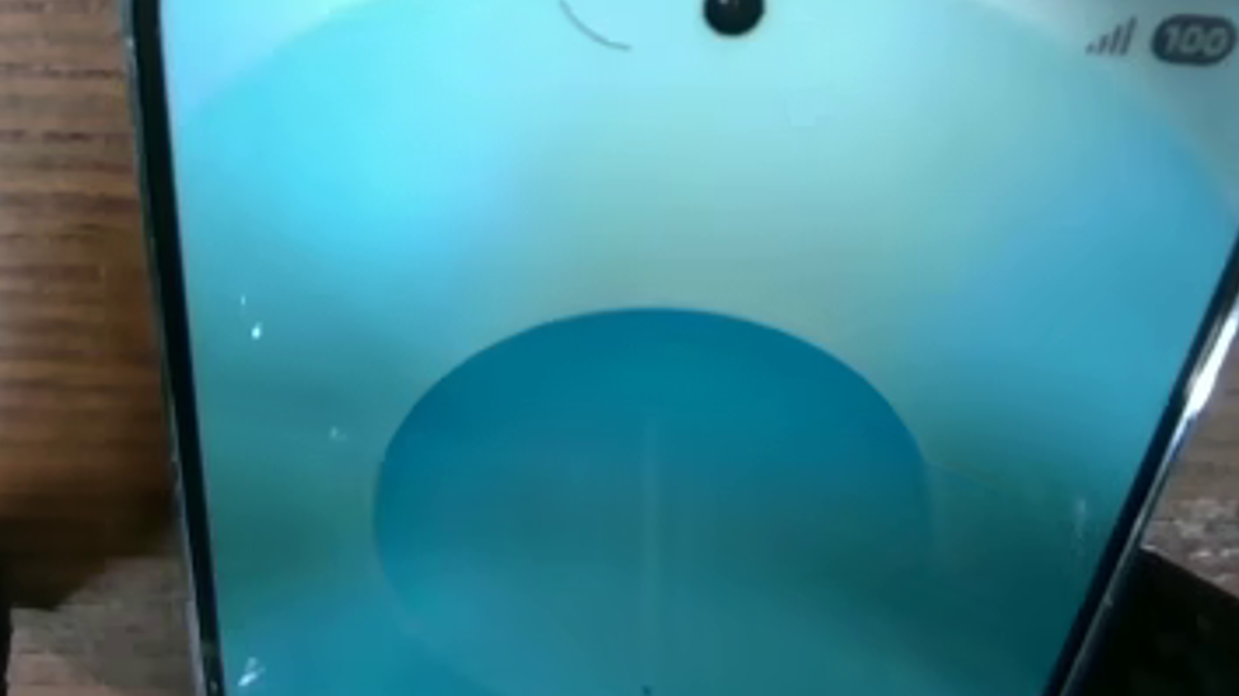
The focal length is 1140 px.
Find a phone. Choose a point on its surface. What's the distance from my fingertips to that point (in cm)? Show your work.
Where the fingertips would meet: at (544, 600), depth ≈ 9.5 cm
Phone: at (712, 215), depth ≈ 7.2 cm
Forward = object depth - fingertip depth = 7.2 - 9.5 = -2.3 cm
Right of the fingertips ≈ 1.1 cm
Down from the fingertips ≈ -3.3 cm
Total distance = √(forward² + right² + down²) = √((-2.3)² + 1.1² + (-3.3)²) = 4.2 cm
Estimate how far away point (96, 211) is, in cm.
8.3
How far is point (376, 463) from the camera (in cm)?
8.2
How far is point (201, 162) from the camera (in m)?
0.072
